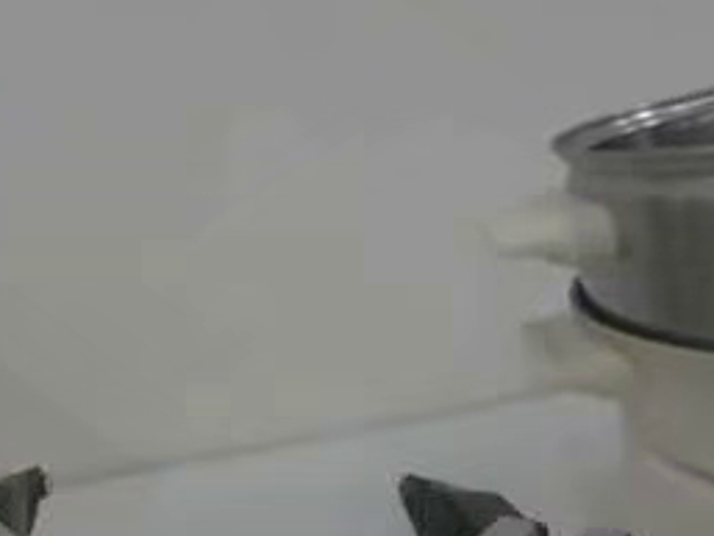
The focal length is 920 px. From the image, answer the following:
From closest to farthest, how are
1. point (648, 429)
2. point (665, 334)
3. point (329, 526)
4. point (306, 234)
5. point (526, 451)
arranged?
point (665, 334) < point (648, 429) < point (329, 526) < point (526, 451) < point (306, 234)

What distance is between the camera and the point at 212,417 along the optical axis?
719mm

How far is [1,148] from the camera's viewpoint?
0.671 metres

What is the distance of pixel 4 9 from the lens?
65.5 cm

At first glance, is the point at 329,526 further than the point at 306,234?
No

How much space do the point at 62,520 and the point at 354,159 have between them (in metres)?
0.349

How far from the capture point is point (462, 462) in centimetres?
65.3

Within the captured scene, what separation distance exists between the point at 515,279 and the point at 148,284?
0.915 ft

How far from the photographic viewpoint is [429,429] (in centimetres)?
71.3

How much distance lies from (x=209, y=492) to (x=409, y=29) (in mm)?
370

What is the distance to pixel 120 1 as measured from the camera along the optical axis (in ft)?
2.173

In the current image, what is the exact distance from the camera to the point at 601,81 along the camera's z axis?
0.701 meters

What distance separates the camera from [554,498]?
1.912 ft

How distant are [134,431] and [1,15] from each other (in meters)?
0.341

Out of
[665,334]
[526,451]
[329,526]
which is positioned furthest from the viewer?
[526,451]

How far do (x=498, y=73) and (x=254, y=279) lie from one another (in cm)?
23.5

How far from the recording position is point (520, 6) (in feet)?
2.256

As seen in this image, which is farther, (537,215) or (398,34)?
(398,34)

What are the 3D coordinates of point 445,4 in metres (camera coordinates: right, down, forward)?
(0.061, -0.191, 0.683)

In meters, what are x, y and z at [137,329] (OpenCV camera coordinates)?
(-0.173, 0.048, 0.703)

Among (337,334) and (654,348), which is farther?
(337,334)

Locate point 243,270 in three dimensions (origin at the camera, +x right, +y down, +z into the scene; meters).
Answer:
(-0.090, 0.002, 0.703)

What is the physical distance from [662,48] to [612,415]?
26.4 centimetres
